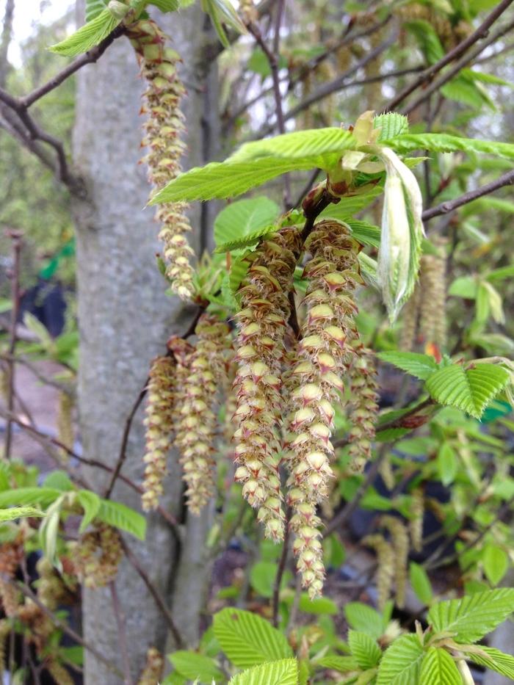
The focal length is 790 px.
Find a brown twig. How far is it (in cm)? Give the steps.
Position in the image: (153, 595)
Opposite edges: (121, 539), (183, 646)
Size in pixels = sqrt((183 - 121)^2 + (646 - 539)^2) = 124 px
Real size ≈ 4.0 cm
Depth = focal length * real size / size in pixels = 790 * 4.0 / 124 = 25.5 cm
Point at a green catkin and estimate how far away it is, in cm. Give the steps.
Position in the image: (318, 387)
Opposite edges: (309, 592), (335, 222)
Size in pixels = sqrt((335 - 309)^2 + (592 - 222)^2) = 371 px
Real size ≈ 7.0 cm
Depth = focal length * real size / size in pixels = 790 * 7.0 / 371 = 14.9 cm
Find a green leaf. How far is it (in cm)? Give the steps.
Position in the image: (249, 638)
Opposite edges: (214, 621), (291, 656)
Size in pixels = sqrt((291 - 214)^2 + (656 - 621)^2) = 85 px
Real size ≈ 2.2 cm
Depth = focal length * real size / size in pixels = 790 * 2.2 / 85 = 20.4 cm
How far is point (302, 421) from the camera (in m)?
0.144
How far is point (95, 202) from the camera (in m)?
0.264
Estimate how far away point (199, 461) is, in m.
0.183
